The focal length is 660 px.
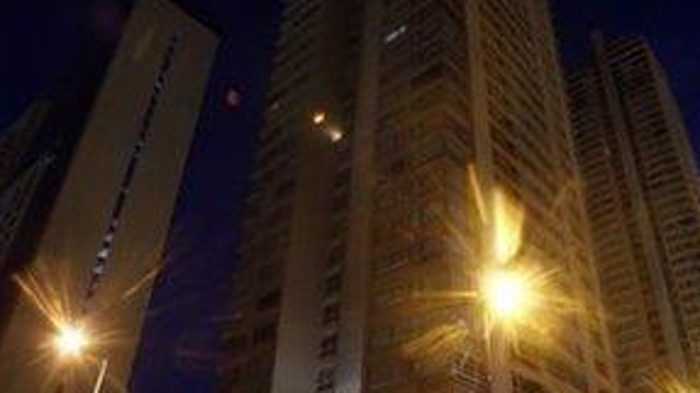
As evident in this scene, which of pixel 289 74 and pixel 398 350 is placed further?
pixel 289 74

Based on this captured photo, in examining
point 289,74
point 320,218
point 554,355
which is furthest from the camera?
point 289,74

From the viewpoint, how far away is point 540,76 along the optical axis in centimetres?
7507

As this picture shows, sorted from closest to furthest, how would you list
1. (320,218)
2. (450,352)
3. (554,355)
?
(450,352) < (554,355) < (320,218)

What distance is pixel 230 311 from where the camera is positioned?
65.2 meters

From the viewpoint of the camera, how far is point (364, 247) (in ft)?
179

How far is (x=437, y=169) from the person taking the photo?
5336cm

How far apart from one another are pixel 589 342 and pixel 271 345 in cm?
2866

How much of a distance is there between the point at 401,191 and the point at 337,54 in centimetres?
2673

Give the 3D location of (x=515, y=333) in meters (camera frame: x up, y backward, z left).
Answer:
(-10.69, -49.84, -13.09)

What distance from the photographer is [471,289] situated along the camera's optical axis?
157 feet

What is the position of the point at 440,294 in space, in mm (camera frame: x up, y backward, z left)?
(-7159, -47418, -6727)

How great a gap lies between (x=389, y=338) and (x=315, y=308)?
1180cm

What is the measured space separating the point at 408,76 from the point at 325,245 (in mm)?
17251

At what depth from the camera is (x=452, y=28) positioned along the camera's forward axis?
6316 cm

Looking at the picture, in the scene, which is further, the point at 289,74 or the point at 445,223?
the point at 289,74

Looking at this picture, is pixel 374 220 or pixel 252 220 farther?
pixel 252 220

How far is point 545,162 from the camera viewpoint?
6714 centimetres

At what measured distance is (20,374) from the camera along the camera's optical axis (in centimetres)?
7344

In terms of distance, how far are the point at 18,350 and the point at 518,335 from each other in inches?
2174

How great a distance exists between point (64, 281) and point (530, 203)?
56632 mm

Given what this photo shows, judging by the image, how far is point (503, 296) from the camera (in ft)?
65.1

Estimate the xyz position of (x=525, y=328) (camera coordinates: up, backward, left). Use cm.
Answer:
(-1057, -5111, -1422)
